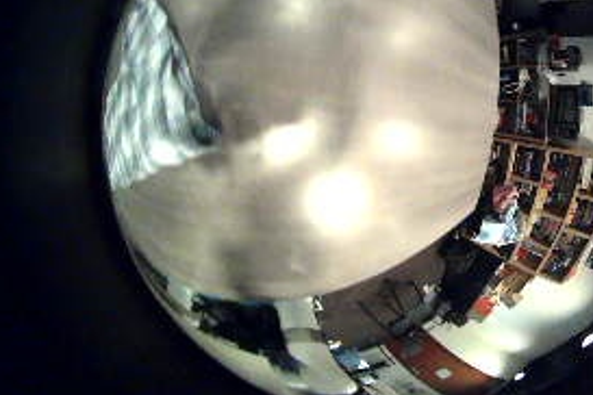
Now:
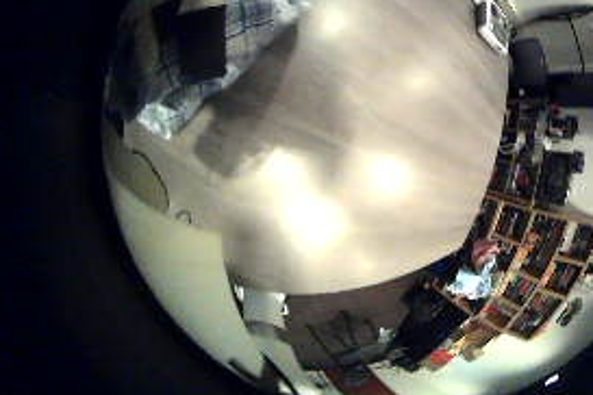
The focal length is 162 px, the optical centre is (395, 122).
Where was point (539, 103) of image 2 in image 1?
[536, 35]
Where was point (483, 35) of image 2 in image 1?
out of view
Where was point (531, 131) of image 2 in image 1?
[532, 66]
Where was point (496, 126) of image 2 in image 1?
[492, 72]
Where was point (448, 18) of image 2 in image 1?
out of view
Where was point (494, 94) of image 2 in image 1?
[482, 35]
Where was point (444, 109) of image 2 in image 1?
[417, 70]
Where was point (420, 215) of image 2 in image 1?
[417, 197]
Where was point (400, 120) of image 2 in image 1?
[358, 102]
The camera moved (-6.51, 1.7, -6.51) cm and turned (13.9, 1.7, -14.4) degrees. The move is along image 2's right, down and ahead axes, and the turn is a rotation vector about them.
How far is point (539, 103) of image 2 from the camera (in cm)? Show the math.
Same point in image 1: (536, 35)
Lens distortion: too large to triangulate
Depth by eye ≈ 153.9 cm
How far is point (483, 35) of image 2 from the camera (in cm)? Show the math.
Same point in image 1: out of view, so can't triangulate
Depth by eye ≈ 43.7 cm
